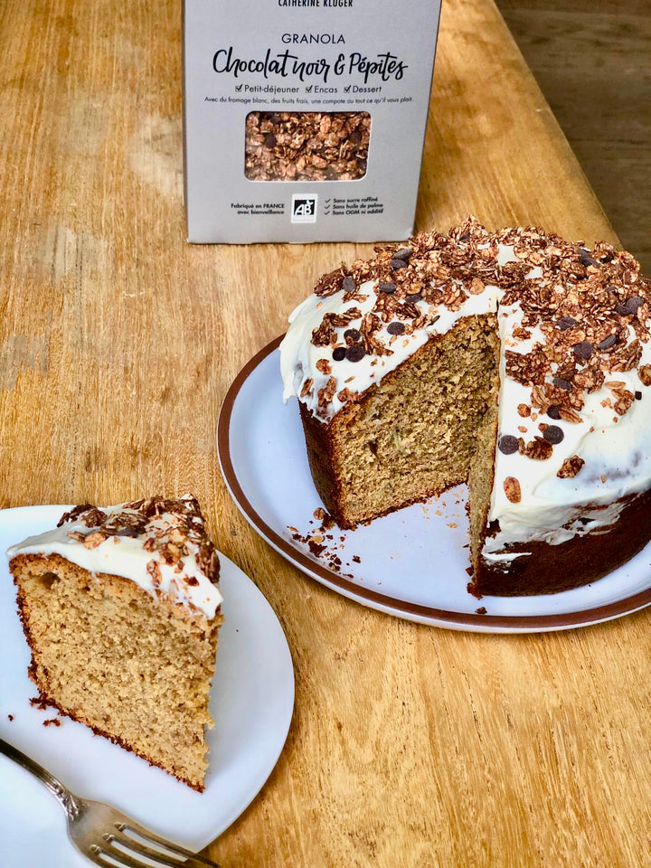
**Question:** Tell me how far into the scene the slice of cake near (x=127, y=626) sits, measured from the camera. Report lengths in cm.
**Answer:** 54.3

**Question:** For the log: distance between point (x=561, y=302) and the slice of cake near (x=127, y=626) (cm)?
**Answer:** 24.8

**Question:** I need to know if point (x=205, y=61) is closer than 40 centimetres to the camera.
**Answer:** no

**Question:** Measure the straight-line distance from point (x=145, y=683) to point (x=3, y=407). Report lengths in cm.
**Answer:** 19.9

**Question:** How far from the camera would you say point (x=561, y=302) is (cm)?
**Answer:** 65.9

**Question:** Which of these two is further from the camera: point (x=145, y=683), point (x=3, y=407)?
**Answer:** point (x=3, y=407)

